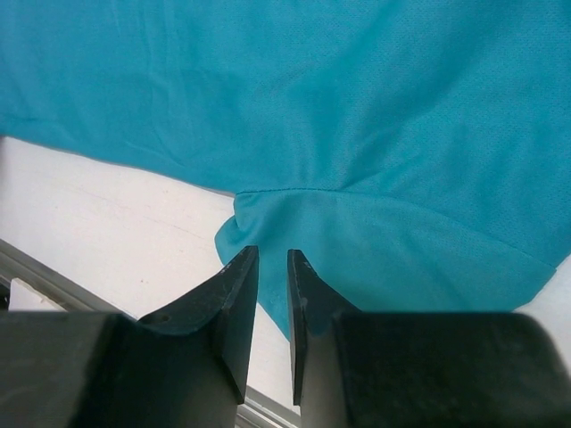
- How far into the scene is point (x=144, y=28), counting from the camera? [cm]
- ~28.2 cm
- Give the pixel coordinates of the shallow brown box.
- not in this picture
